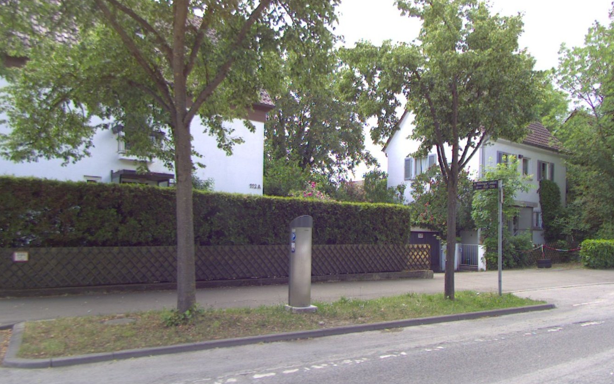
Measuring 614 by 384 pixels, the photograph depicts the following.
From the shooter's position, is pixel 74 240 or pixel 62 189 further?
pixel 74 240

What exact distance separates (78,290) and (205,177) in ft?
26.1

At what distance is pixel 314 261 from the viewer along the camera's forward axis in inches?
502

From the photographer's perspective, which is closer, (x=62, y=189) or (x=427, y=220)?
(x=62, y=189)

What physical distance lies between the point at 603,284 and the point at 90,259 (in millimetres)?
14764

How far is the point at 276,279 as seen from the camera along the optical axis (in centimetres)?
1202

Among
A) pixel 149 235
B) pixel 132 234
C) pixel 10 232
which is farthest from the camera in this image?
pixel 149 235

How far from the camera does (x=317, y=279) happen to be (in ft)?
41.2

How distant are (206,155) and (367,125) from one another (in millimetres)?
8103

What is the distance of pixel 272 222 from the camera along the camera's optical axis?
12.2 meters

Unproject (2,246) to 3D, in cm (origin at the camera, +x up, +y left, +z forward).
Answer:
(-106, 611, 911)

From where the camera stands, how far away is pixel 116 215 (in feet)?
33.3

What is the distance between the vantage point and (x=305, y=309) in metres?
8.69

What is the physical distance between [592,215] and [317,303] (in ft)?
76.8

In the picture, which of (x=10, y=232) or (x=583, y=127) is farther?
(x=583, y=127)

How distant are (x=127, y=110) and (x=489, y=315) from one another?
26.9 ft

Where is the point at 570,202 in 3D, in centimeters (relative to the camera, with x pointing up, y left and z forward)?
(-59, -1549, 2660)

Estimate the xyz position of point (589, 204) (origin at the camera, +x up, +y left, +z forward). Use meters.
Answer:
(-0.69, -16.52, 26.43)

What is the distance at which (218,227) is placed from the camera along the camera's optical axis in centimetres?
1153

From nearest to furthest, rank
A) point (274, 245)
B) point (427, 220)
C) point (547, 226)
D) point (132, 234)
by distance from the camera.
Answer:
point (132, 234) → point (274, 245) → point (427, 220) → point (547, 226)

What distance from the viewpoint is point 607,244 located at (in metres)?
20.7

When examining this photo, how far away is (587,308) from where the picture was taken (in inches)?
365

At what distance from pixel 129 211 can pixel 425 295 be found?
23.1 ft
